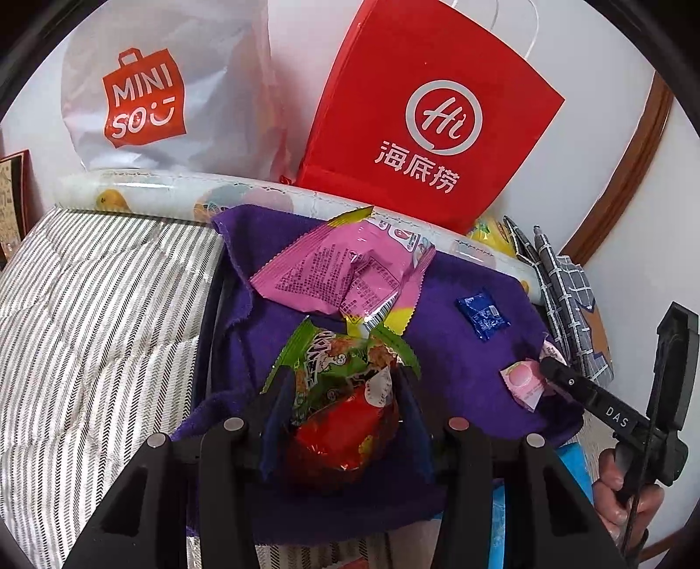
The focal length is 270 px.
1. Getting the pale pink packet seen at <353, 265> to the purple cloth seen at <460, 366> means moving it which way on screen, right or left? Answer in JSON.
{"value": "right"}
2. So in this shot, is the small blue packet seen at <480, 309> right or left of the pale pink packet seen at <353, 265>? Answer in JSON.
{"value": "right"}
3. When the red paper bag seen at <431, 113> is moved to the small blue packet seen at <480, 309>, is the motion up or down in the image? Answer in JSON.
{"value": "down"}
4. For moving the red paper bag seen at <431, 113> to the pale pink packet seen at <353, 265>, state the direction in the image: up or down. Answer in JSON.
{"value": "down"}
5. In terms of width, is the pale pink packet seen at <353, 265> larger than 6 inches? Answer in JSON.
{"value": false}
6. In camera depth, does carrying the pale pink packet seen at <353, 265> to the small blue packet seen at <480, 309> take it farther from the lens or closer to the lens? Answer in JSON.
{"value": "farther"}
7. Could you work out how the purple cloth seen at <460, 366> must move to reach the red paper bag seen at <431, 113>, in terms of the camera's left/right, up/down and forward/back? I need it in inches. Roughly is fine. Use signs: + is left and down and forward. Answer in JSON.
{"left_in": 1, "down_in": -9, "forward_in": 0}
